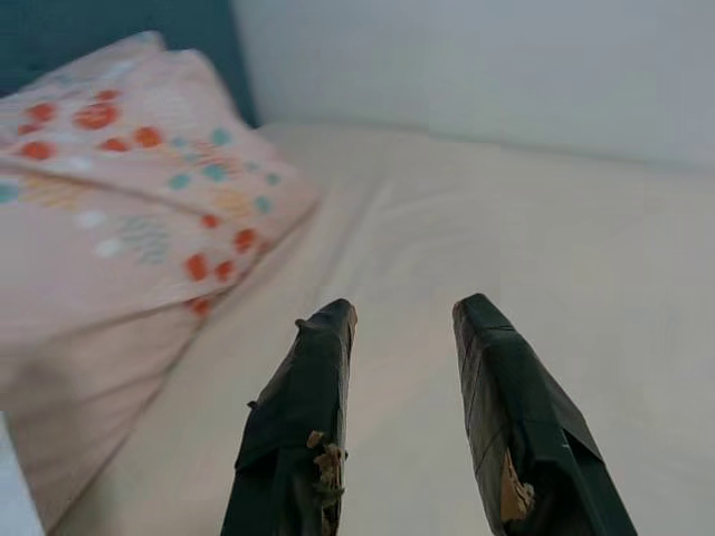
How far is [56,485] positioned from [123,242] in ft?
0.737

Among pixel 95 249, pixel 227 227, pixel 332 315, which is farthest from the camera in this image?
pixel 227 227

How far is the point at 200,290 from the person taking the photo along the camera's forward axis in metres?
0.520

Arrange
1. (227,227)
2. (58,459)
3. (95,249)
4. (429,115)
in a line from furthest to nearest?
(429,115)
(227,227)
(95,249)
(58,459)

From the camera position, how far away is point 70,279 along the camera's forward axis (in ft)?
1.385

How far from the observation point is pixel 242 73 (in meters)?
0.937

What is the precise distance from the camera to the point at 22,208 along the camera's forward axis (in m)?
0.430

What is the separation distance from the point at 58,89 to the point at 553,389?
0.644 m

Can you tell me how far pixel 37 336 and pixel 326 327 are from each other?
0.404m

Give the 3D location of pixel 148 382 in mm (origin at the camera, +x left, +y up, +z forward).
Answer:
(212, -124, 461)

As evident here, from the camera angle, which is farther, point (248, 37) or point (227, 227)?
point (248, 37)

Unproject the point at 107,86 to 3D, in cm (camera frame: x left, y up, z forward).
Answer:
(30.4, 21.3, 55.4)

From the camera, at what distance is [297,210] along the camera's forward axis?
0.680 meters

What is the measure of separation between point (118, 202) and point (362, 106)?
1.859ft

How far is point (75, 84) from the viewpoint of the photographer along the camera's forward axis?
55.1 cm

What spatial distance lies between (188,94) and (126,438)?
1.410 ft

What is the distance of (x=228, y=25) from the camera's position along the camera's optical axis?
2.861 ft

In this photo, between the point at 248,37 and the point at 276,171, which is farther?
the point at 248,37

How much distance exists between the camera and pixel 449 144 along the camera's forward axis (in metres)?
0.849

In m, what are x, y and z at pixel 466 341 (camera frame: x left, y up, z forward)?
(-0.022, -0.016, 0.093)

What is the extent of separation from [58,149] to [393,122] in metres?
0.605

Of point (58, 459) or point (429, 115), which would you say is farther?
point (429, 115)

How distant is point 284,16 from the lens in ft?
2.861
